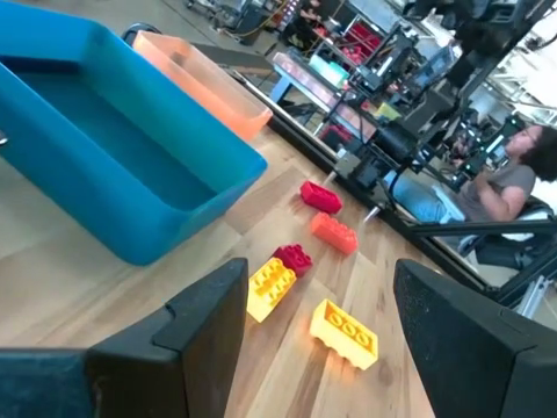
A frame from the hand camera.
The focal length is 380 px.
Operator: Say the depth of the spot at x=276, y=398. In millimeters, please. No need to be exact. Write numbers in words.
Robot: Two hundred sixty-six millimetres.
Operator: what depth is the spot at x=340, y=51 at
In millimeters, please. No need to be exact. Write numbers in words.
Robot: Three thousand four hundred seventy-two millimetres.
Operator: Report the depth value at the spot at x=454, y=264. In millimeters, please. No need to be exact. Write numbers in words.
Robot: Seven hundred twenty-five millimetres.
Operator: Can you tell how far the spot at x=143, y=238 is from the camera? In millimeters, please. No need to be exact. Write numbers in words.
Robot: Two hundred sixty-three millimetres.
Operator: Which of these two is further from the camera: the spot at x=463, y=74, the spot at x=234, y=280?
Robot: The spot at x=463, y=74.
